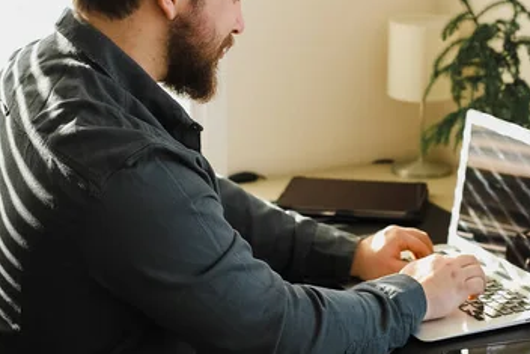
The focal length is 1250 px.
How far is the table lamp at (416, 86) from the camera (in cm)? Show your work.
Edges: (414, 17), (423, 179)
Physical size ≈ 33.8 cm
Apparent size = sqrt((423 - 414)^2 + (179 - 17)^2) = 162 px
Depth = focal length * physical size / apparent size = 1250 * 33.8 / 162 = 260.8 cm
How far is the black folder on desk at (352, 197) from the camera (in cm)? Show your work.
Edges: (278, 197), (427, 205)
Physical size ≈ 28.4 cm
Apparent size = sqrt((427 - 278)^2 + (205 - 197)^2) = 149 px
Depth = focal length * physical size / apparent size = 1250 * 28.4 / 149 = 238.3 cm
